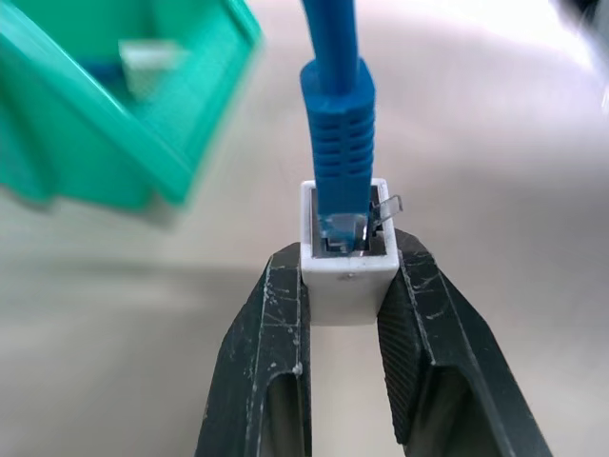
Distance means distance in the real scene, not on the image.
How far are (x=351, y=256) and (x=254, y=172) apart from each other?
4.37 inches

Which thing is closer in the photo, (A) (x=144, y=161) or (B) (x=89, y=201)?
(A) (x=144, y=161)

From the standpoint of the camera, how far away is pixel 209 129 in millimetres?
151

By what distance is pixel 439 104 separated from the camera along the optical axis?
237 millimetres

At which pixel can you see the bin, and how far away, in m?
[114, 114], 0.107 m

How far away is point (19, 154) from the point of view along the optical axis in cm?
12.7

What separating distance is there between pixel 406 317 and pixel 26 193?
15.6cm

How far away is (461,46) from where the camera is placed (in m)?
0.293

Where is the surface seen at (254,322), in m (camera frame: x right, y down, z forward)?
(-0.009, 0.016, 0.066)

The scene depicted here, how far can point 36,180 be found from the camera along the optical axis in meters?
0.138

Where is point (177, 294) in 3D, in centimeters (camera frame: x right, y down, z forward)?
(-4.5, 2.3, 13.3)

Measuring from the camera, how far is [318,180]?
65 millimetres

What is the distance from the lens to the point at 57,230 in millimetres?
143

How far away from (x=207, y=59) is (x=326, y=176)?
4.99 inches

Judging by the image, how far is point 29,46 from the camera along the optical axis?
9.5 cm

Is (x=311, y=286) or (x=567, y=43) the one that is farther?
(x=567, y=43)

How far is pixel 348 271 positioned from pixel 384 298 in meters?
0.013
